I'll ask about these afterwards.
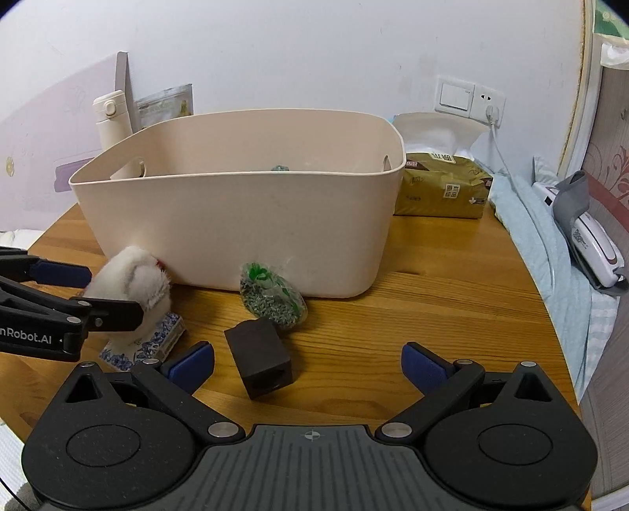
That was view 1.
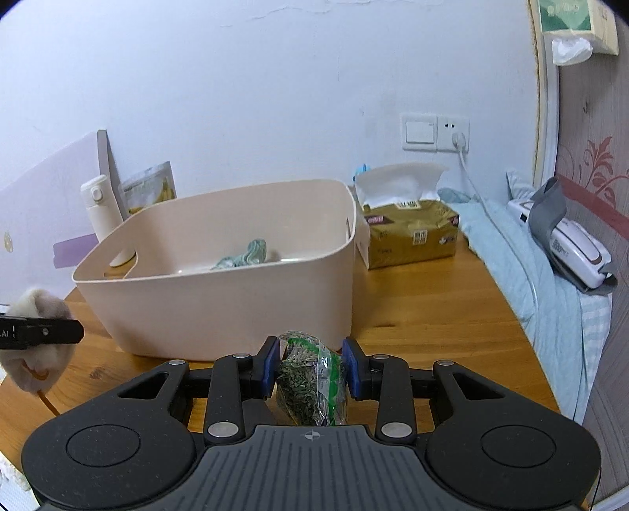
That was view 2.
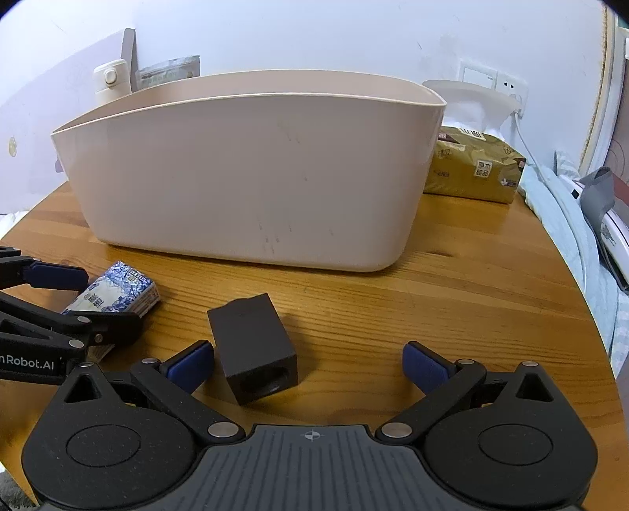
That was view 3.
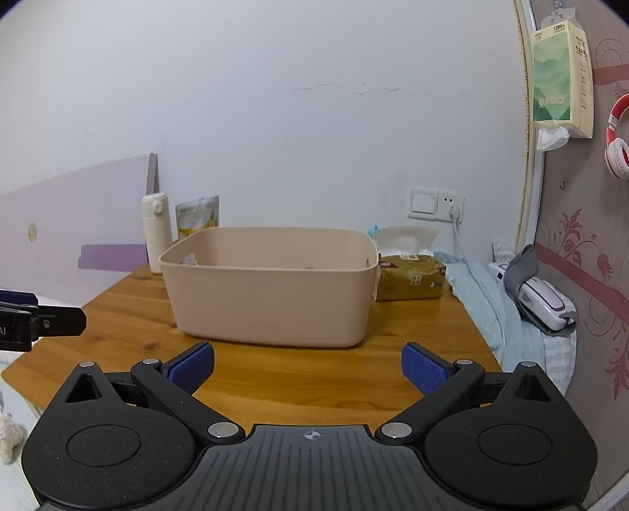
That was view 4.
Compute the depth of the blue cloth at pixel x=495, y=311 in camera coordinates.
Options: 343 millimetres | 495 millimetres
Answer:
495 millimetres
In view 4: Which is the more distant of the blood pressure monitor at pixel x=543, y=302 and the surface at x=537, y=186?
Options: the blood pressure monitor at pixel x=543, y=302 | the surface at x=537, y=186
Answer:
the surface at x=537, y=186
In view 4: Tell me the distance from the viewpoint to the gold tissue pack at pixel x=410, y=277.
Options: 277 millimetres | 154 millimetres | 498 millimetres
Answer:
498 millimetres
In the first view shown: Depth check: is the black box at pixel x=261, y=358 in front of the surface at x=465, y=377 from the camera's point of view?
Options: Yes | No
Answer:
No
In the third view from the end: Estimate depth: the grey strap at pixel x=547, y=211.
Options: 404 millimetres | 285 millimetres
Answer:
404 millimetres
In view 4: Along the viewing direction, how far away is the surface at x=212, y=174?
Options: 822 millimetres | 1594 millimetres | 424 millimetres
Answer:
822 millimetres
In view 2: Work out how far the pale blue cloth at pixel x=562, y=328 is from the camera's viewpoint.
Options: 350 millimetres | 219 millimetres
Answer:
350 millimetres
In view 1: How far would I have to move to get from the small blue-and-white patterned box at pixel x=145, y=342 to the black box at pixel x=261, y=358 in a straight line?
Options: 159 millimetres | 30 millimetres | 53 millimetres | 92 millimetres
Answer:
92 millimetres
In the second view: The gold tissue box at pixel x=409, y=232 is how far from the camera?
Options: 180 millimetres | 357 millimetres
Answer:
357 millimetres
